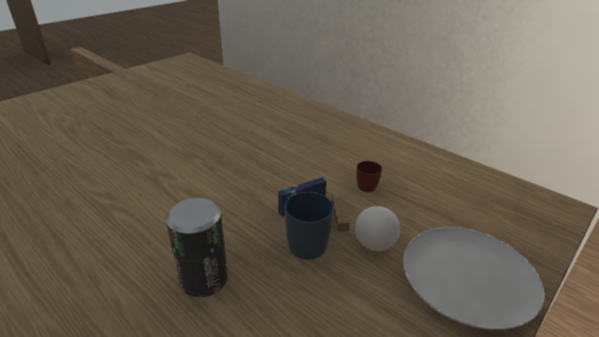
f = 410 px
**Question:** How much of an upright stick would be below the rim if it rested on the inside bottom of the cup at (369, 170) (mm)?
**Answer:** 35 millimetres

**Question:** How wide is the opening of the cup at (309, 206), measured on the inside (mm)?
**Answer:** 67 millimetres

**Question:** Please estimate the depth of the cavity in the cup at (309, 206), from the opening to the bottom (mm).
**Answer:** 74 millimetres

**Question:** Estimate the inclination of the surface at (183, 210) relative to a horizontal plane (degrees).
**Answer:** 0°

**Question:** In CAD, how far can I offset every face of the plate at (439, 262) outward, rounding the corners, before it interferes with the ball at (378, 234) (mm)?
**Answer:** 17 millimetres

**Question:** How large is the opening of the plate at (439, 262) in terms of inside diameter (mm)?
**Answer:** 181 millimetres

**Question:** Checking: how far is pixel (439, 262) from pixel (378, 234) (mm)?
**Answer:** 104 millimetres

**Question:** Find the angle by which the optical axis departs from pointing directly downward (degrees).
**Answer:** 57°

